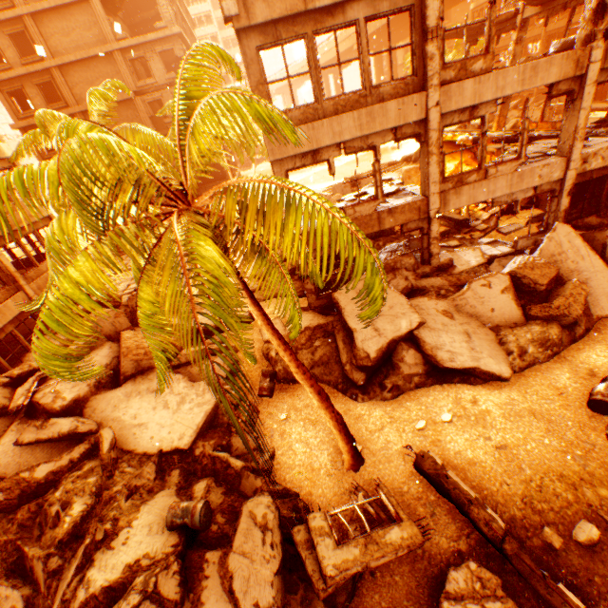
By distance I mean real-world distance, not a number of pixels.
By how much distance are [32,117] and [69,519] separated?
107 feet

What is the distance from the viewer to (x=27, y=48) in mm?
27438

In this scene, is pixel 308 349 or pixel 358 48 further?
pixel 308 349

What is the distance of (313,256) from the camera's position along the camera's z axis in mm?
10727

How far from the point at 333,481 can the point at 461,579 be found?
10.0ft

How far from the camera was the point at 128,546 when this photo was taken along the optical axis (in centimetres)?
625

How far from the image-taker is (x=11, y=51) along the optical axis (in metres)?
23.2

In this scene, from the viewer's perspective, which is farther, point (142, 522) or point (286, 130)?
point (142, 522)

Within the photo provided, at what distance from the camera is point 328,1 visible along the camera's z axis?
741 centimetres

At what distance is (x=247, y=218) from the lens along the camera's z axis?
4.27 meters

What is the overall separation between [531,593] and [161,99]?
3444cm

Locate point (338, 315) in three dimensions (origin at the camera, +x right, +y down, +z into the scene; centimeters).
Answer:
(122, 42, 1069)

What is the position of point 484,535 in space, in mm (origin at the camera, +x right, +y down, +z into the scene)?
(3257, 4185, 5500)

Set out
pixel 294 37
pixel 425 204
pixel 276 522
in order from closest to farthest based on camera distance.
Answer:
pixel 276 522 → pixel 294 37 → pixel 425 204

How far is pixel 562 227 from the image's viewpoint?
10.6 metres

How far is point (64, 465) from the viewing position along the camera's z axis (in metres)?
7.95

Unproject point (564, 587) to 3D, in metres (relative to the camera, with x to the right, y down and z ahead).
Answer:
(4.21, 4.58, 4.91)

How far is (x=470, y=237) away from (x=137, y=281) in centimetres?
1472

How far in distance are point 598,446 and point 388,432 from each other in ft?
14.5

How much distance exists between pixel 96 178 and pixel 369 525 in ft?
25.6

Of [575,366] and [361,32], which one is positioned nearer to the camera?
[361,32]

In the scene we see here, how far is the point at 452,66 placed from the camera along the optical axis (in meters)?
8.60

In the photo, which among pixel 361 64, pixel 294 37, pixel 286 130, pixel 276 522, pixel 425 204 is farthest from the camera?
pixel 425 204
